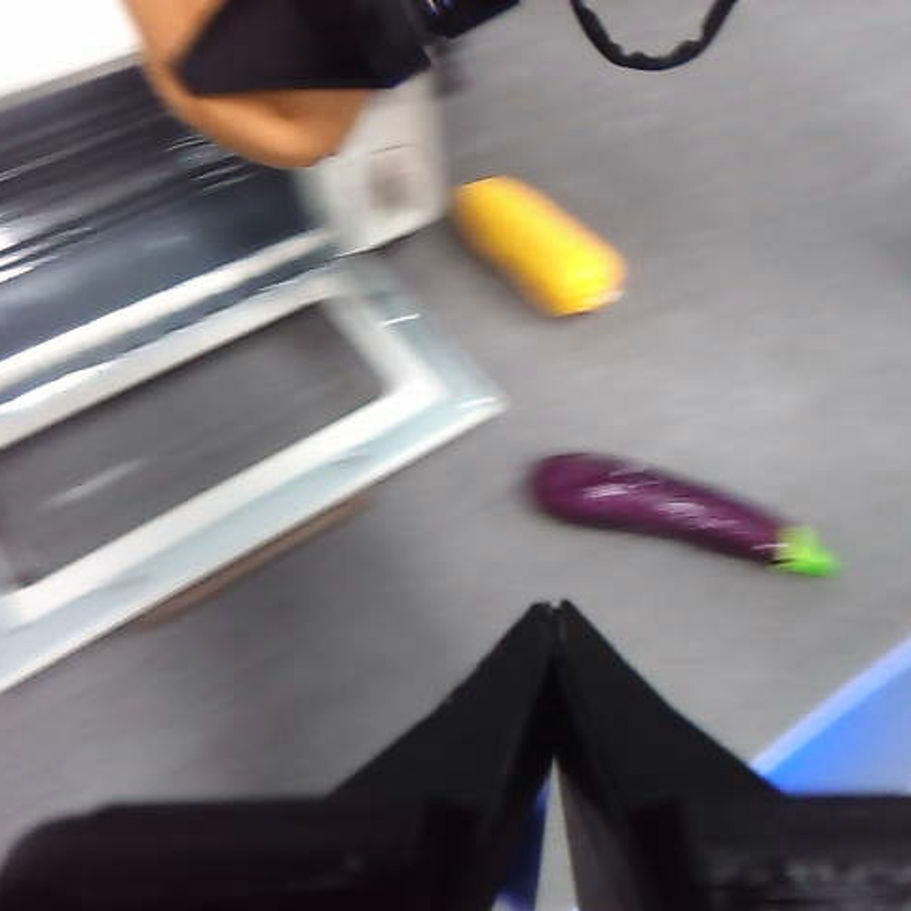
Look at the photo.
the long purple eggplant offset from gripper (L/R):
6.4 cm right
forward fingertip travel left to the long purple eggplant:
32.3 cm
